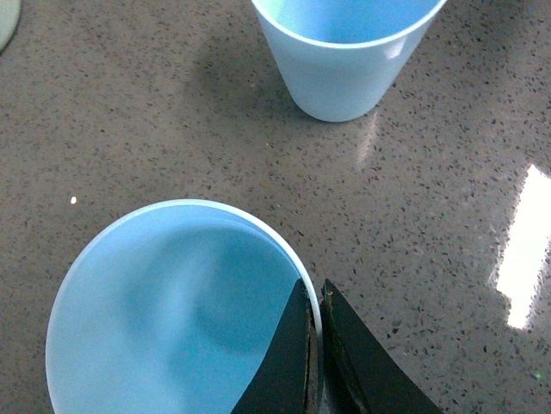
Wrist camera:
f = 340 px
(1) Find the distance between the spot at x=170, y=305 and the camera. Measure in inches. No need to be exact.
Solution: 6 inches
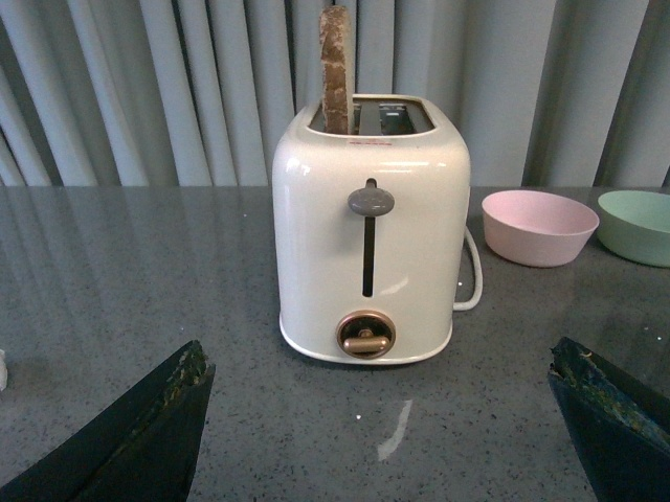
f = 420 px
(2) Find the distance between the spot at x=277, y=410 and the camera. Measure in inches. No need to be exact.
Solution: 11 inches
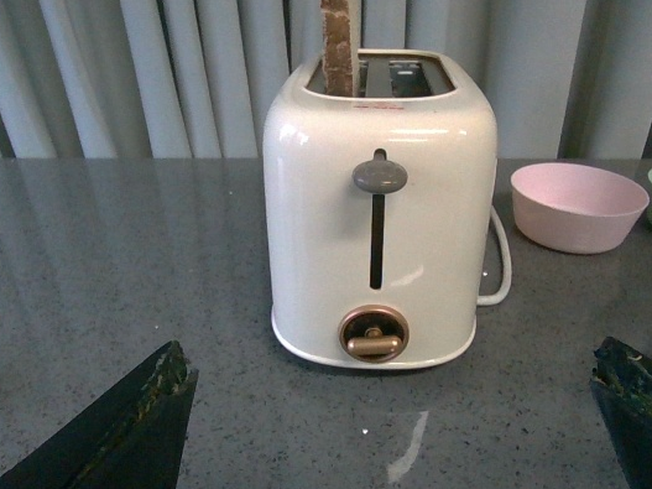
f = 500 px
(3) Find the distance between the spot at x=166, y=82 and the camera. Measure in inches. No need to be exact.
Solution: 23 inches
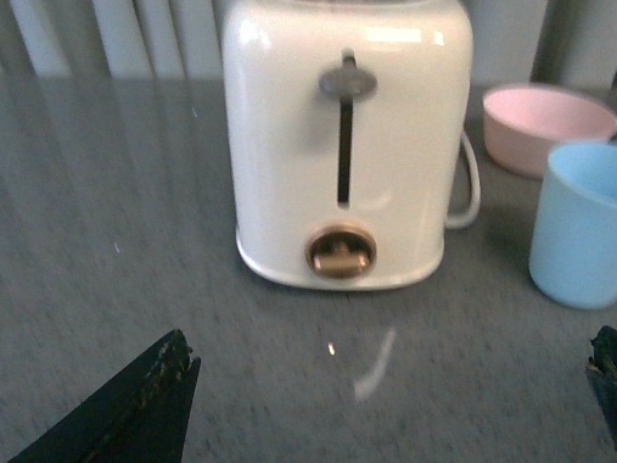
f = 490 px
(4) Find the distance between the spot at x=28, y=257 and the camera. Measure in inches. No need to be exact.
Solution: 13 inches
